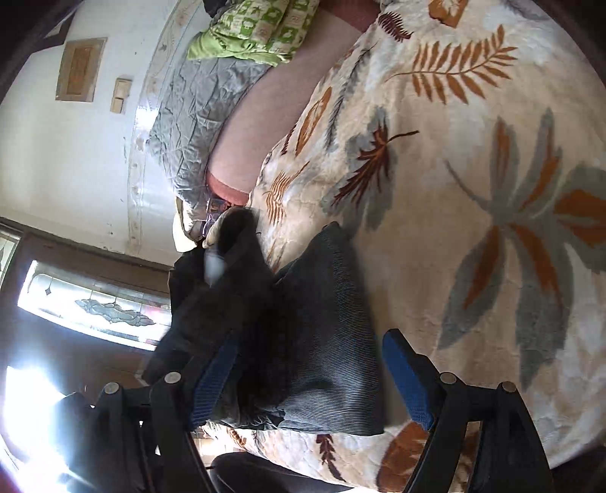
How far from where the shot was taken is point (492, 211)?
10.5 cm

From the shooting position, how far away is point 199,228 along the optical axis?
87.5 centimetres

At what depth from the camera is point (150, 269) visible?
1.281 meters

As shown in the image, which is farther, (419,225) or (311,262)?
(311,262)

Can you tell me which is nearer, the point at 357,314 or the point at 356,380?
the point at 356,380

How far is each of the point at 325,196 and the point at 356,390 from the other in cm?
22.7

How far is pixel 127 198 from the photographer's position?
973 mm

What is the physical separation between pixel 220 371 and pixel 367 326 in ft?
0.391

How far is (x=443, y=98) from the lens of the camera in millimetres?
147

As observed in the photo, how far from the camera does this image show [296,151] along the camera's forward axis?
0.423 metres

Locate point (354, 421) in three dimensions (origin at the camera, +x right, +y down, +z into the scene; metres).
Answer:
(0.034, 0.111, 0.139)

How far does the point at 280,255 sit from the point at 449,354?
298 mm

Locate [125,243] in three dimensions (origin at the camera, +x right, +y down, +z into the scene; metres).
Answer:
(-1.229, -0.163, 1.220)

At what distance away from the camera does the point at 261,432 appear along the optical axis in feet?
0.958

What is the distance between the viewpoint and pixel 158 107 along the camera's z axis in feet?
2.060

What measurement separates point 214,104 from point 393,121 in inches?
20.75

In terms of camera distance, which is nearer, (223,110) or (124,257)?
(223,110)

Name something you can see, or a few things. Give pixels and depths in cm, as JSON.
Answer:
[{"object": "pants", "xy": [325, 321], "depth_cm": 19.7}]
